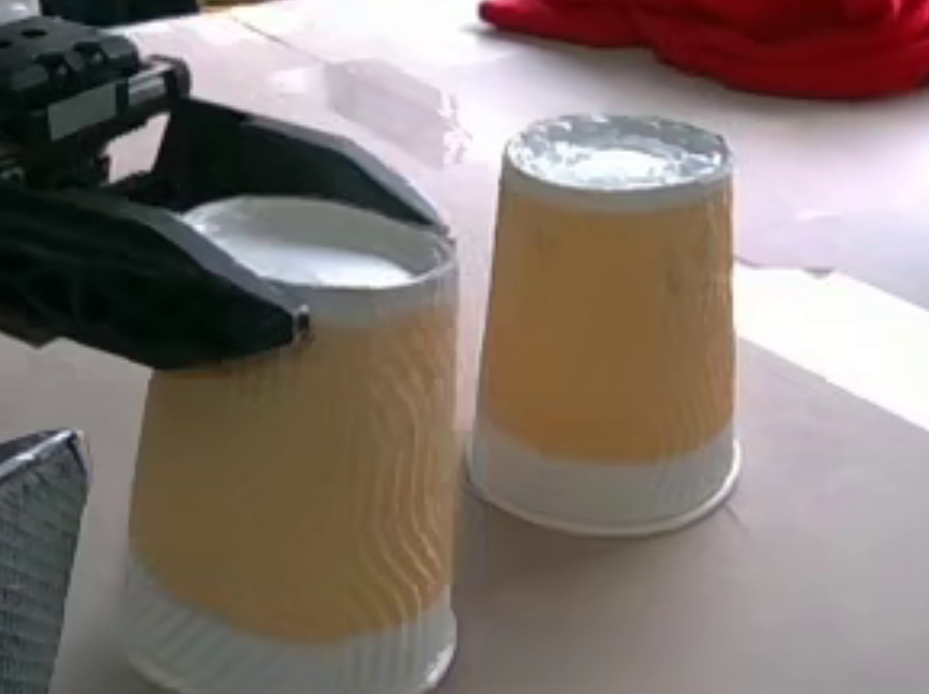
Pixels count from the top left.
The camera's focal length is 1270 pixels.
In this image, the depth of the top cup at pixel x=605, y=432 is roughly 29.7 centimeters.
A gripper closing on the top cup at pixel x=605, y=432 needs an opening of about 5.6 centimeters.
The longest side of the top cup at pixel x=605, y=432 is approximately 10.0 centimeters.
